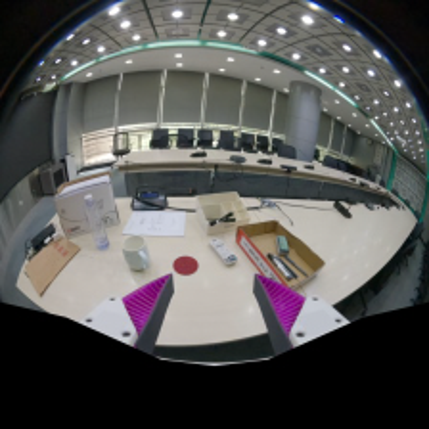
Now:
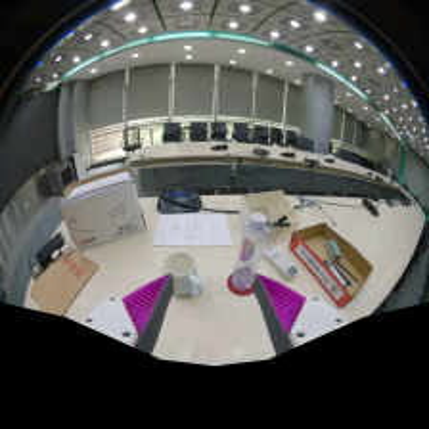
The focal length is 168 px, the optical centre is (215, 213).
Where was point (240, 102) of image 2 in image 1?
[227, 110]
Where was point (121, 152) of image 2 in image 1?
[111, 156]
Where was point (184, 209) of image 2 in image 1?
[152, 207]
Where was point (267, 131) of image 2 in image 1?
[253, 138]
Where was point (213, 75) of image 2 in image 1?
[202, 83]
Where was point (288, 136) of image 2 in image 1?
[273, 144]
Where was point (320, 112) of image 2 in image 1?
[306, 119]
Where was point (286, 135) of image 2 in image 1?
[272, 142]
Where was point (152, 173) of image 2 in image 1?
[136, 177]
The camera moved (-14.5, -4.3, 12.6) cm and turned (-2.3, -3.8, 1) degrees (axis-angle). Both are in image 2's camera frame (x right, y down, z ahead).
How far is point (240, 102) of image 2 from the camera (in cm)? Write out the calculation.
Same point in image 1: (227, 110)
Lens distortion: too large to triangulate
Depth ≈ 456.6 cm
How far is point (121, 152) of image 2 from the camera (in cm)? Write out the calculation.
Same point in image 1: (111, 156)
Lens distortion: too large to triangulate
Depth ≈ 423.4 cm
